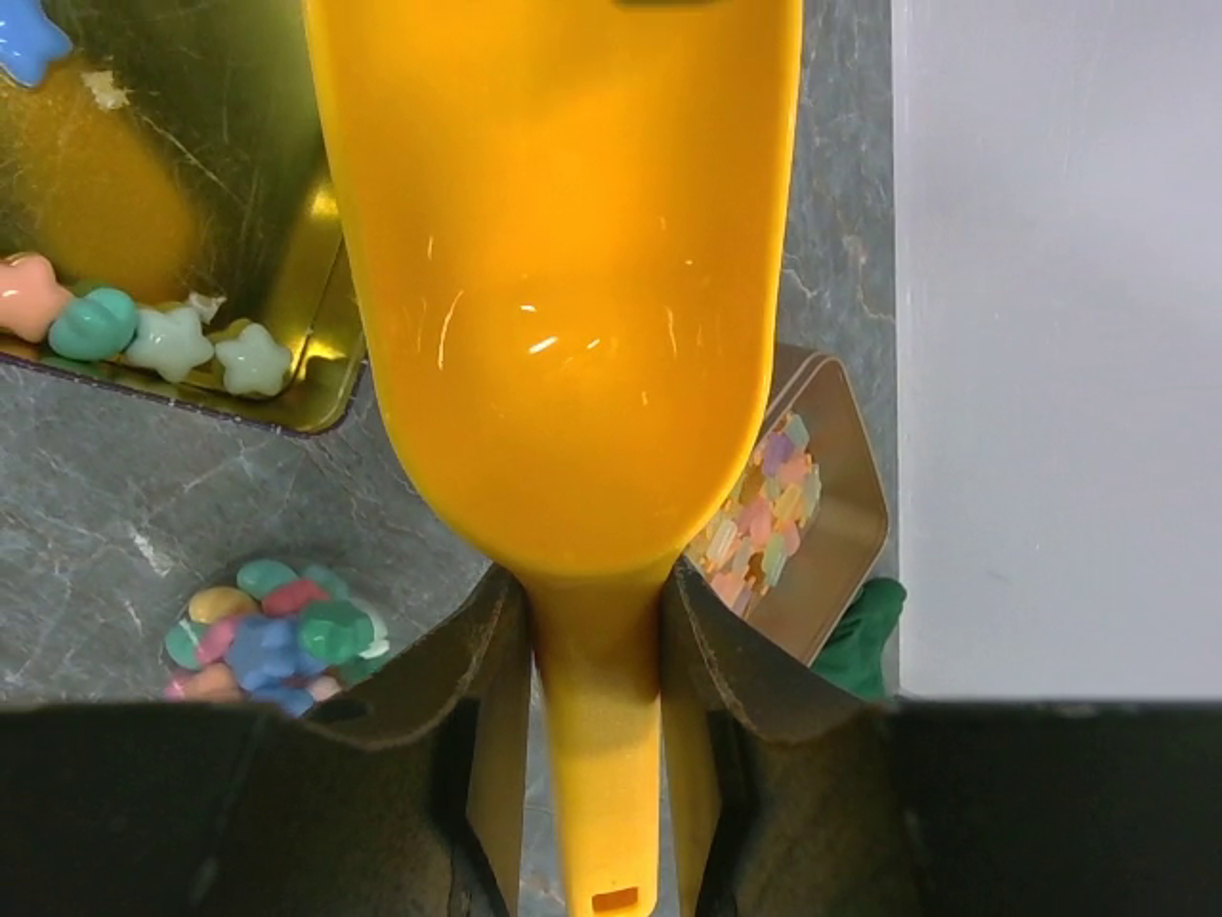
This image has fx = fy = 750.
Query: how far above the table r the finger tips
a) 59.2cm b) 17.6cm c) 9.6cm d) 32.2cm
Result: b) 17.6cm
